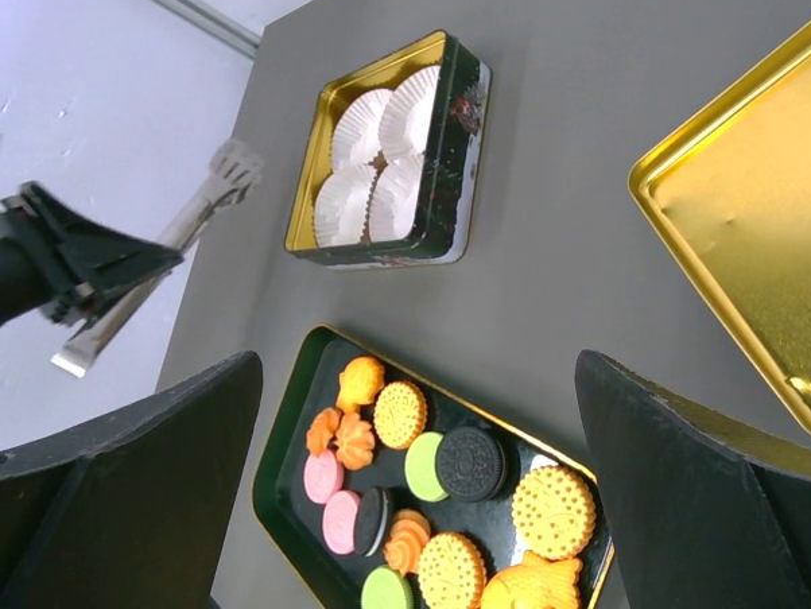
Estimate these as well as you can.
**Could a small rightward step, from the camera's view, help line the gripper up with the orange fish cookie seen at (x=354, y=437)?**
No.

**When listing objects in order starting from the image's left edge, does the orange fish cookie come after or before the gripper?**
Before.

